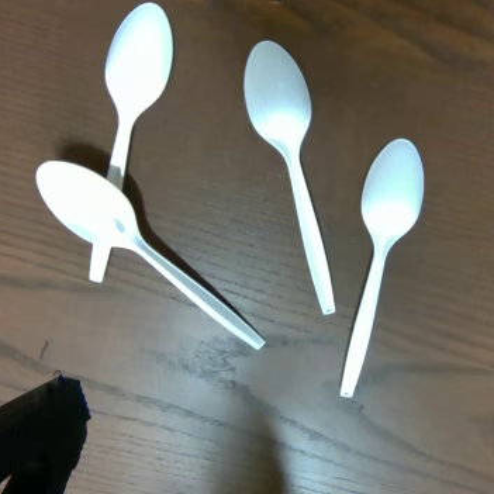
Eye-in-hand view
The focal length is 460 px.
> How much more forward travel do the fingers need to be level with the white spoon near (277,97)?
20.5 centimetres
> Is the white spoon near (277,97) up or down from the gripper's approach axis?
up
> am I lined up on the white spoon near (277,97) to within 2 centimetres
nope
